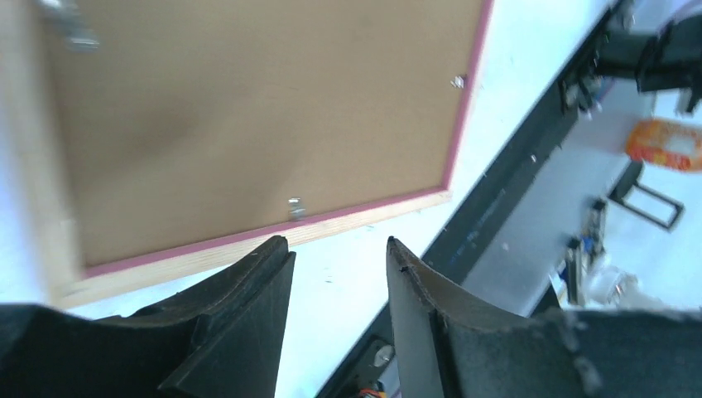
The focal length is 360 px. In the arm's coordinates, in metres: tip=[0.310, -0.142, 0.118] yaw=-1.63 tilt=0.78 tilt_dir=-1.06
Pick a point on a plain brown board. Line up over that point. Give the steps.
Plain brown board: at (240, 105)
Where the gripper would land: (229, 165)
Offset right in the image ≈ 0.012 m
Offset up in the image ≈ 0.036 m
Image right, in the arm's axes = (cos(yaw), sin(yaw)) = (cos(-1.63), sin(-1.63)) = (-0.059, -0.998)
Image up, in the arm's axes = (-sin(yaw), cos(yaw)) = (0.998, -0.059)
Move = offset right · image right + offset up · image up = 0.012 · (-0.059, -0.998) + 0.036 · (0.998, -0.059) = (0.035, -0.014) m
Target = tip + move = (0.310, -0.142) + (0.035, -0.014) = (0.345, -0.156) m
Length of the move = √(0.035² + (-0.014)²) = 0.038 m
Lined up already (within 0.02 m)? 0.038 ≥ 0.02, so no
